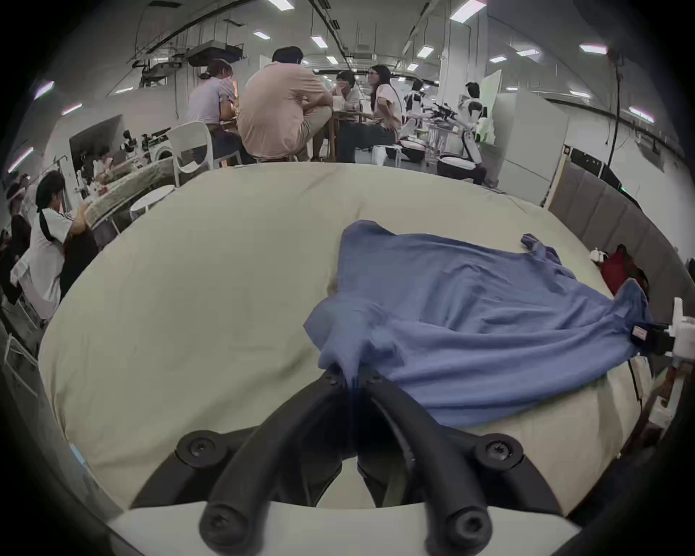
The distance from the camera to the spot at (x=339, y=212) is 45.7 cm.
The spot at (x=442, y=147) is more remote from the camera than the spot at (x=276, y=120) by 201.1 cm.
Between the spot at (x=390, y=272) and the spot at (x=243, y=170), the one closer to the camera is the spot at (x=390, y=272).
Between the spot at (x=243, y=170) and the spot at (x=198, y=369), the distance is 87.7 cm.
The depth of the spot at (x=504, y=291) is 26.8 cm.
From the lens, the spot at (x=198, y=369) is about 18.1 cm away.
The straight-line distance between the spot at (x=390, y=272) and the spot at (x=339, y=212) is 24.2 cm.
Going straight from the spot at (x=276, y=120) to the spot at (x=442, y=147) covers 321.4 cm.
